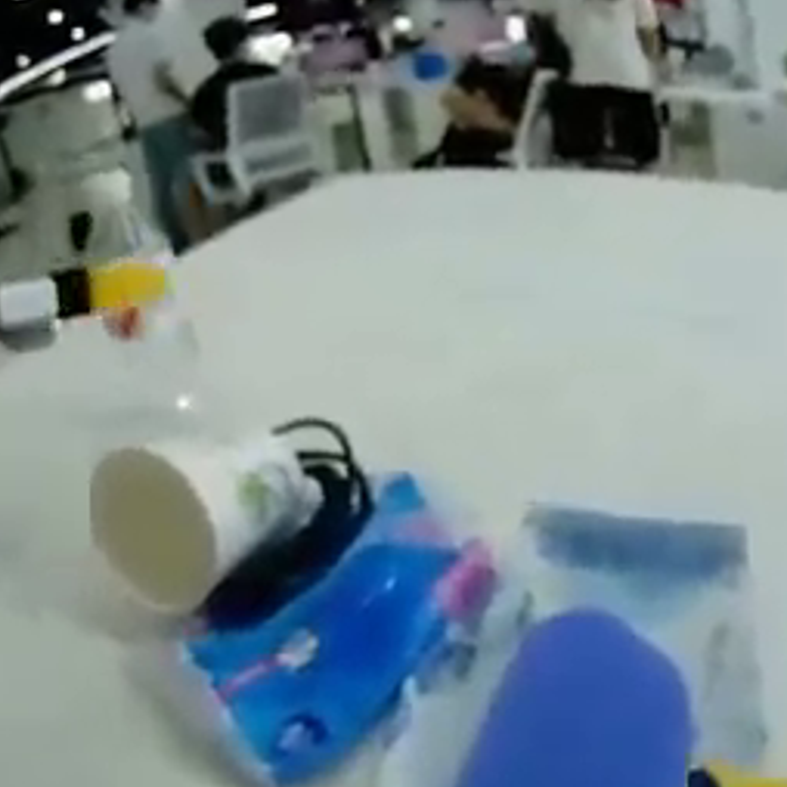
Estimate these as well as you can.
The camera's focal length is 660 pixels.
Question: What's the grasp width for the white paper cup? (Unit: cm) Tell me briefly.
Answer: 5.8 cm, roughly.

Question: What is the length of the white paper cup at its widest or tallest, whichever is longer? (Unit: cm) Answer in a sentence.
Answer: I make the white paper cup about 9.3 cm.

